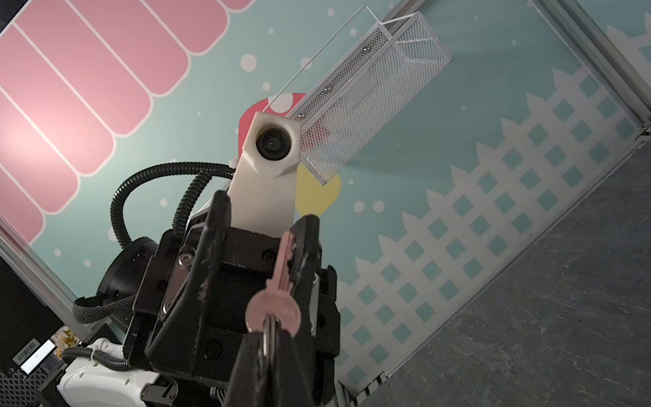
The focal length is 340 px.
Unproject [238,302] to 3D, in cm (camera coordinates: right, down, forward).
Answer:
(-4.2, 4.3, 16.4)

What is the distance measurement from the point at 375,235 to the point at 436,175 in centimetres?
15.6

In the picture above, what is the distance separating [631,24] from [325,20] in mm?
479

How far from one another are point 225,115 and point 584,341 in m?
0.594

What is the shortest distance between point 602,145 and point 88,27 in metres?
0.984

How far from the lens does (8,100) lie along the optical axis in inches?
22.22

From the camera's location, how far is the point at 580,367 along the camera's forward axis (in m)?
0.469

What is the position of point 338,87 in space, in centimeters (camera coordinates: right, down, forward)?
(1.9, -19.7, 61.0)

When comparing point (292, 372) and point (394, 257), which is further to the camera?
point (394, 257)

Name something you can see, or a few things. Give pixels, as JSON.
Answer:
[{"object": "key", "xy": [273, 300]}]

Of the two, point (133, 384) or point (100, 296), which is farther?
point (133, 384)

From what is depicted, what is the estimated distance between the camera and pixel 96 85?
58.0 centimetres

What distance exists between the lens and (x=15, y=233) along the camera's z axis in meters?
0.613

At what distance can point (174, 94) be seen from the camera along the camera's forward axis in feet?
1.975

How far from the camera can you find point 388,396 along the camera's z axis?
2.073 feet

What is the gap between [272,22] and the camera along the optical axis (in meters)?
0.599

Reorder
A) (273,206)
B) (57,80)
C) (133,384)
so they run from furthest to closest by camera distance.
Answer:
(57,80) → (133,384) → (273,206)

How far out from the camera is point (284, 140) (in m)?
0.210
